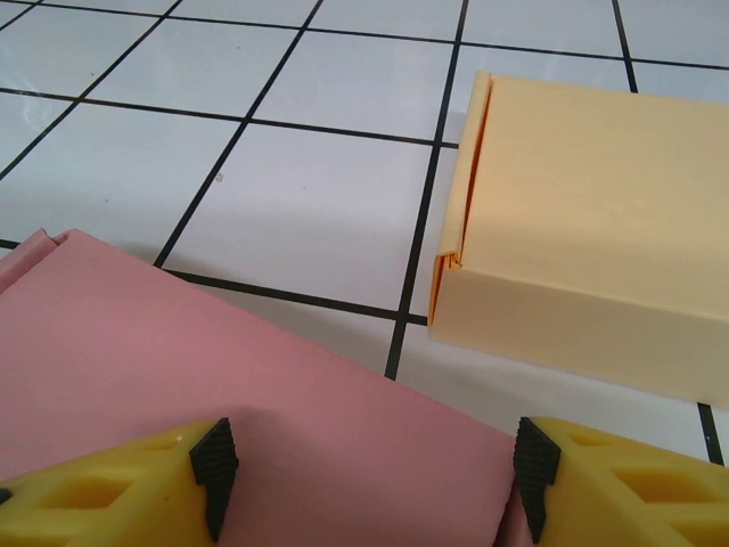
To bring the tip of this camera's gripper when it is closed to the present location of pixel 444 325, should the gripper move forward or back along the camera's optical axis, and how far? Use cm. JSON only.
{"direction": "forward", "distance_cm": 5.5}

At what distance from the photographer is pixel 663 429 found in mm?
138

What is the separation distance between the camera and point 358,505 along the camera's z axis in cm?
8.9

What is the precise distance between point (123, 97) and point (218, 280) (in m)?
0.148

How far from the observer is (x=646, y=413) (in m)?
0.141

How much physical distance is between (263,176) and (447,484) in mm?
161

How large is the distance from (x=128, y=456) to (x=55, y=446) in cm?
3.9

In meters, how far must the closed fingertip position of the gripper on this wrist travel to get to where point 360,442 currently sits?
0.004

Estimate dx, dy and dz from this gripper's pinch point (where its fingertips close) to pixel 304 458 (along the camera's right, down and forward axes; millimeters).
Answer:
(-15, 3, 1)

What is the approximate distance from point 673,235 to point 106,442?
0.517 feet

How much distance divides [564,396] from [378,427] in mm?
78

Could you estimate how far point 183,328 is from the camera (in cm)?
11.4

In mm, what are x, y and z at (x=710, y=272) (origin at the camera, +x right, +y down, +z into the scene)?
(94, -1, 121)

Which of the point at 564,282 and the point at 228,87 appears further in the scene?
the point at 228,87

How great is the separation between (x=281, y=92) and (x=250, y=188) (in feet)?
0.249

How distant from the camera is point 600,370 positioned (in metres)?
0.143

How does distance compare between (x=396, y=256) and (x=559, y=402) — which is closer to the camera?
(x=559, y=402)

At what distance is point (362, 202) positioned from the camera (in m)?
0.197

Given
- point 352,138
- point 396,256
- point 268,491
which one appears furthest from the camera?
point 352,138

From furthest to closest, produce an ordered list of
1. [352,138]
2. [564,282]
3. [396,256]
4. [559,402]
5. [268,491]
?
[352,138]
[396,256]
[559,402]
[564,282]
[268,491]

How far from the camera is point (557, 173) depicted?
0.478ft

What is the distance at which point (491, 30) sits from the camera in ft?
0.933

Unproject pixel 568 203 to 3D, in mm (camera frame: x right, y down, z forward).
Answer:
(63, -23, 138)

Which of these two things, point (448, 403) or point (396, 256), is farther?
point (396, 256)

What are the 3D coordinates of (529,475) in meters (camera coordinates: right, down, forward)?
(0.032, 0.038, 0.087)

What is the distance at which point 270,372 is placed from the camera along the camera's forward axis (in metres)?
0.106

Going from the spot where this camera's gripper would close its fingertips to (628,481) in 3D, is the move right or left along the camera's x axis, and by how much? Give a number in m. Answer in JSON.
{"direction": "right", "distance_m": 0.039}
